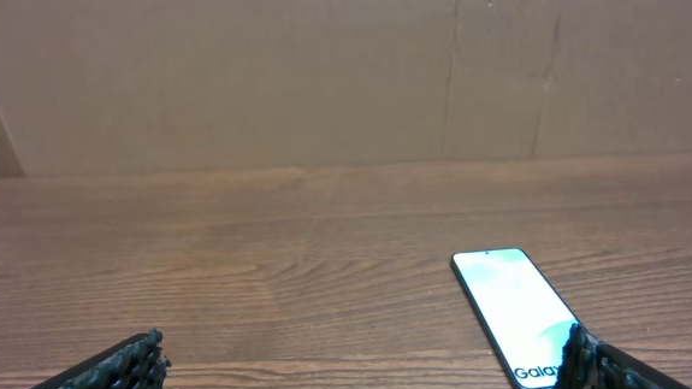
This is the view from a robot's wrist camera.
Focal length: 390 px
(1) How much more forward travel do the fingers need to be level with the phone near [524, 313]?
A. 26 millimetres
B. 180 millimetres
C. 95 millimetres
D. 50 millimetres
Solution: B
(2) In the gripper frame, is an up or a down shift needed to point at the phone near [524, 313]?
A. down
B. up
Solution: A
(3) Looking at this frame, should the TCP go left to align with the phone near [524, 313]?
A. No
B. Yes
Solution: A
